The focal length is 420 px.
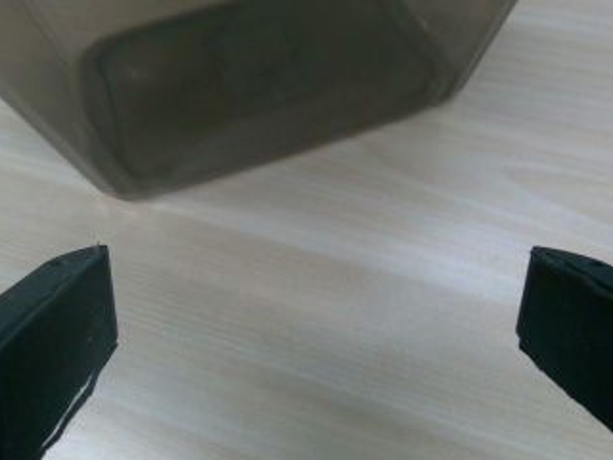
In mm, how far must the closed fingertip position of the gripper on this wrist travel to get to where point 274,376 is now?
65

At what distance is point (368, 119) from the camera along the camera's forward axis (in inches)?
7.80

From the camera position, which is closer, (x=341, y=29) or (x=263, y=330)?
(x=341, y=29)

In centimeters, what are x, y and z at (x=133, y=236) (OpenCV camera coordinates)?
(-7.7, 0.3, 18.0)

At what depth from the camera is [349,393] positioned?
0.153 metres

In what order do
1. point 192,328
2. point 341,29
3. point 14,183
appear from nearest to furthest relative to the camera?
point 341,29 < point 192,328 < point 14,183

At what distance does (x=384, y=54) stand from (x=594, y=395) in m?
0.131

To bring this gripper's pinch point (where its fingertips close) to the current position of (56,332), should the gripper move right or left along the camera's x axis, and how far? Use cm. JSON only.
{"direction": "left", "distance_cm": 4.0}

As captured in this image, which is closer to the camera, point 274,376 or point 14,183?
point 274,376

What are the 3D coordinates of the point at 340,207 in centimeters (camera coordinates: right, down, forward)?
(1.5, -1.0, 18.7)

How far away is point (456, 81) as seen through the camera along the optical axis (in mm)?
204

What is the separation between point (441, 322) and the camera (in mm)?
165

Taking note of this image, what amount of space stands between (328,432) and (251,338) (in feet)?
0.142

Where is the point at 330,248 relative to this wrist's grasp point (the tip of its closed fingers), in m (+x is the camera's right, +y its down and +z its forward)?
(0.009, 0.001, 0.066)

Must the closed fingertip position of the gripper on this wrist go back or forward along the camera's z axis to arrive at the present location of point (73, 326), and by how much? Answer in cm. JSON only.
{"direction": "back", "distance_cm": 4.5}

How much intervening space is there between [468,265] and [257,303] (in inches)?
3.43

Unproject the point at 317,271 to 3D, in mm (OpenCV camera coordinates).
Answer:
(4, 17, 174)

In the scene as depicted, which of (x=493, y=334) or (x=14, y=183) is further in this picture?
(x=14, y=183)

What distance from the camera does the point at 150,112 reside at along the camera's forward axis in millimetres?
139

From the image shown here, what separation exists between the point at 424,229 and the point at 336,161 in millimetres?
51

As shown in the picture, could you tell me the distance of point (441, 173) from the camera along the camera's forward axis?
0.646ft

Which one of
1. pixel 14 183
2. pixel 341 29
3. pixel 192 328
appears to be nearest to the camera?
pixel 341 29

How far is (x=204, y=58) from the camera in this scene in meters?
0.128

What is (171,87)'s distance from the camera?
0.436 ft

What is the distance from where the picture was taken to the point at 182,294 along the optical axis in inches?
6.62

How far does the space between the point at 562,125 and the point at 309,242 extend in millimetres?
139

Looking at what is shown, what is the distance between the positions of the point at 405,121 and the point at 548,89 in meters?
0.079
